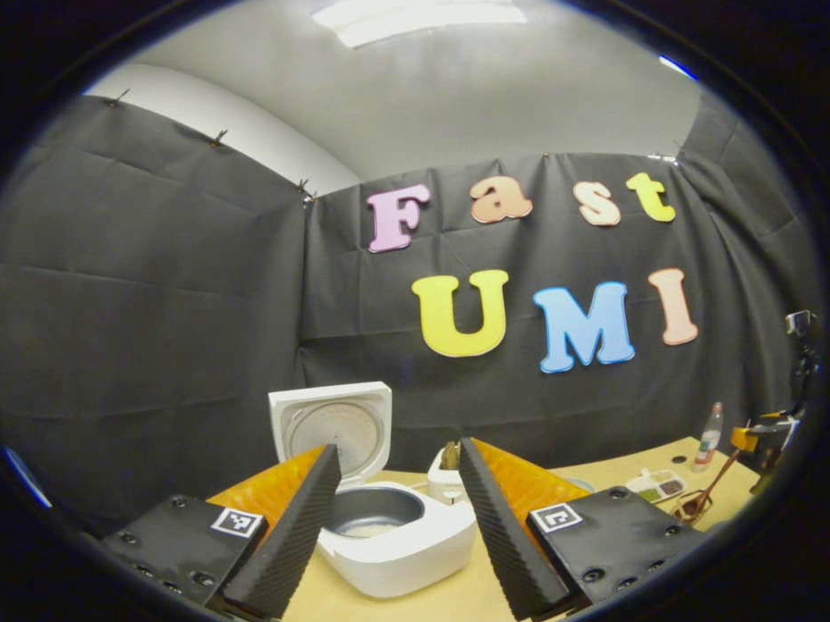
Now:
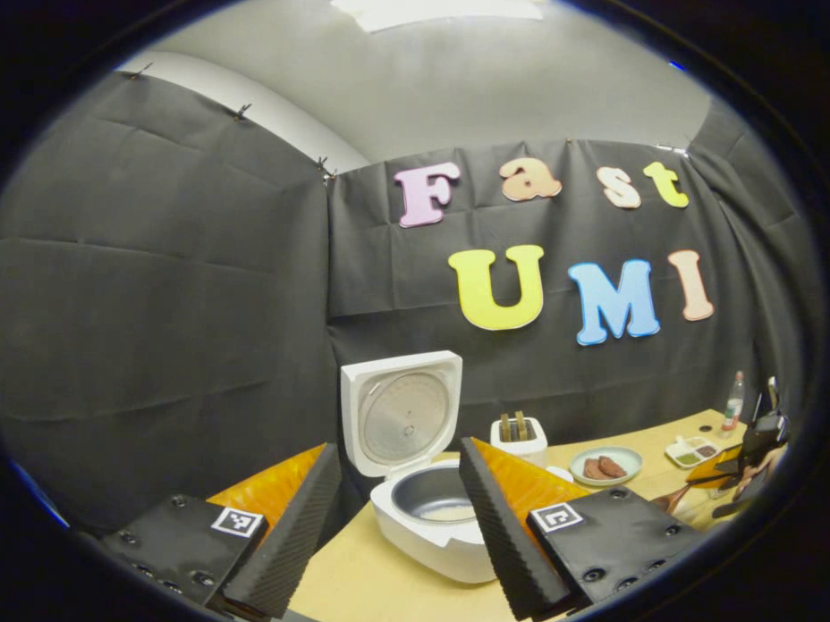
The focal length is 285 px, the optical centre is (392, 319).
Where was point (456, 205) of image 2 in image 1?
[424, 229]
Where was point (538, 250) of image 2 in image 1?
[503, 275]
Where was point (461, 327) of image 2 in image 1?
[424, 353]
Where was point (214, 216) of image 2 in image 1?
[189, 245]
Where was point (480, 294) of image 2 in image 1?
[442, 321]
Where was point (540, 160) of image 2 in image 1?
[513, 178]
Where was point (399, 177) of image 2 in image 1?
[371, 201]
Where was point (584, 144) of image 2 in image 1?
[562, 158]
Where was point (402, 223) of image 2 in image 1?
[372, 249]
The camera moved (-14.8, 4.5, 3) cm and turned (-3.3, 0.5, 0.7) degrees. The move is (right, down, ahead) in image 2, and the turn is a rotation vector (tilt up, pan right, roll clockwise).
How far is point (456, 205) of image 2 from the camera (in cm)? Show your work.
In image 1: (424, 229)
Lens distortion: too large to triangulate
Estimated depth ≈ 107.6 cm
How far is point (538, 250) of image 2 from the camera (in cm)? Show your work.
In image 1: (503, 275)
Lens distortion: too large to triangulate
Estimated depth ≈ 91.3 cm
